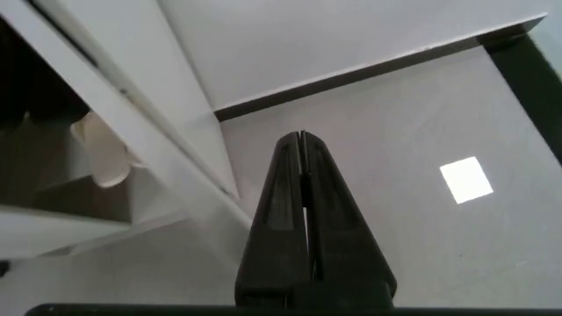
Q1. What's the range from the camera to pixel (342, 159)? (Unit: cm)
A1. I'd say 91.2cm.

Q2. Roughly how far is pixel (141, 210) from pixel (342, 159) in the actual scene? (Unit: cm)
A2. About 60.6cm.

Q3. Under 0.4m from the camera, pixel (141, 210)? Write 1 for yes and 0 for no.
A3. 0

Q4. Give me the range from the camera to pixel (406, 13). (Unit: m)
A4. 0.666m from the camera.

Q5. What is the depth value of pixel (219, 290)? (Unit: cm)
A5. Maybe 83.0cm.

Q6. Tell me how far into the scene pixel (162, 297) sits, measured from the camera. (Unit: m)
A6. That's 0.845m.

